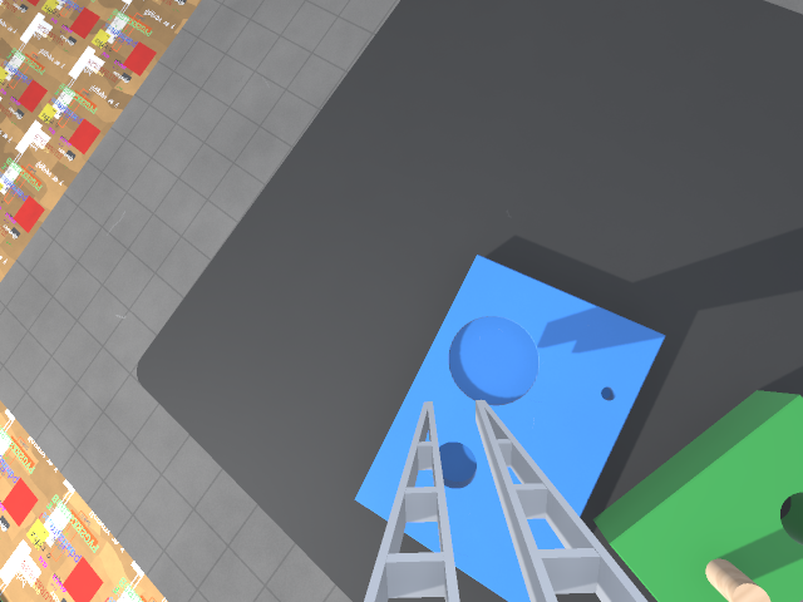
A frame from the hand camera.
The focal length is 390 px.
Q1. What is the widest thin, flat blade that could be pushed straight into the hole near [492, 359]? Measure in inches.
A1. 1.4 inches

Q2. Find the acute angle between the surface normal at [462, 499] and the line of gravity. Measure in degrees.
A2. 0 degrees

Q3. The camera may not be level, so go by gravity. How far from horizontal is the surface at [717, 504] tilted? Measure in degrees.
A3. 0 degrees

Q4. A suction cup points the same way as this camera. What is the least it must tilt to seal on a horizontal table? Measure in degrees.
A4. 15 degrees

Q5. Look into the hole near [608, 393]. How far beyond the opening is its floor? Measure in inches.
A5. 0.3 inches

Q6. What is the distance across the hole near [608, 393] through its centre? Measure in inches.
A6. 0.2 inches

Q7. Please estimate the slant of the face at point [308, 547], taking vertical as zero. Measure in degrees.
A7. 89 degrees

